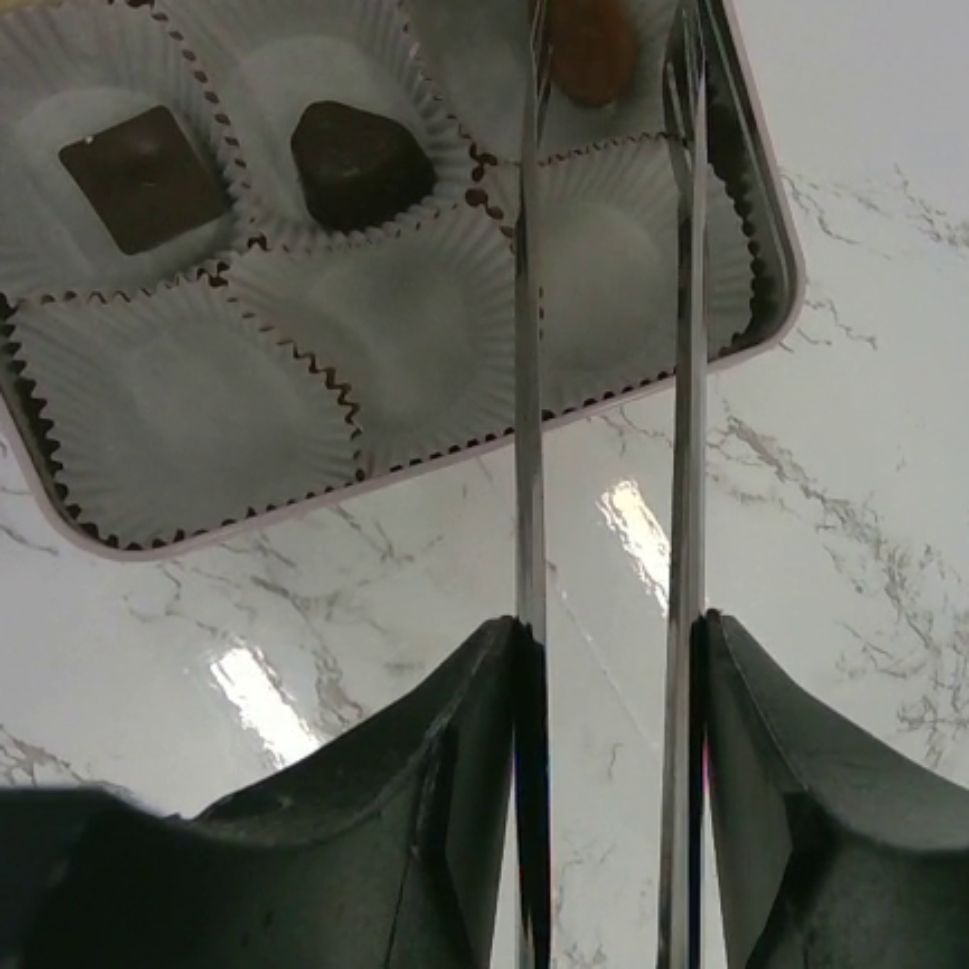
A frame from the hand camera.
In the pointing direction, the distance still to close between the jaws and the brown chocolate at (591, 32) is 16.4 centimeters.
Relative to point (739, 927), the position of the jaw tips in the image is higher.
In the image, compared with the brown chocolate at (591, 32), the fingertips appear lower.
